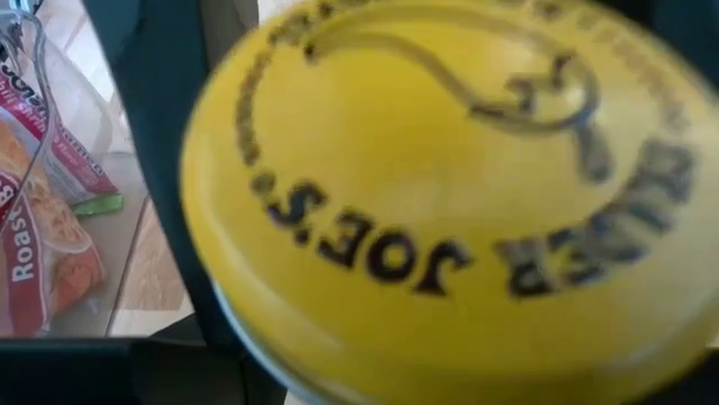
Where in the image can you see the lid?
[449, 191]

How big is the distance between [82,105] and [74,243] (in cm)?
14.4

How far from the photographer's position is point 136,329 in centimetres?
21.3

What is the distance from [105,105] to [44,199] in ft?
0.533

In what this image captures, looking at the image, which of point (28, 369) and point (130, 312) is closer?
point (28, 369)

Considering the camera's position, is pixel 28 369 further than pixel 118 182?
No

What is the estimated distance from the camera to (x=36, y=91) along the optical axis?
0.703 feet

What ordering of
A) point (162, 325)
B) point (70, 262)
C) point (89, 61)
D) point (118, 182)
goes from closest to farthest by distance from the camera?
1. point (70, 262)
2. point (162, 325)
3. point (118, 182)
4. point (89, 61)

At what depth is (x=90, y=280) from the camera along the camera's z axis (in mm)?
201

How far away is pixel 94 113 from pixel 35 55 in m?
0.084

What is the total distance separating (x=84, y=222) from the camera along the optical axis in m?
0.250

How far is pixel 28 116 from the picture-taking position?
0.691 ft

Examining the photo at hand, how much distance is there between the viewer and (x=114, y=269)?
0.231 m

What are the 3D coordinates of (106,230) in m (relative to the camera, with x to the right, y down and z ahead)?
(-0.171, 0.017, 0.245)

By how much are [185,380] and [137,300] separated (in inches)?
8.42

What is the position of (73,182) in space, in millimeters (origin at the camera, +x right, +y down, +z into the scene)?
(-184, -14, 232)

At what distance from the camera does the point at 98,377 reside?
0.115 feet

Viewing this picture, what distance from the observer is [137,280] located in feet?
0.745
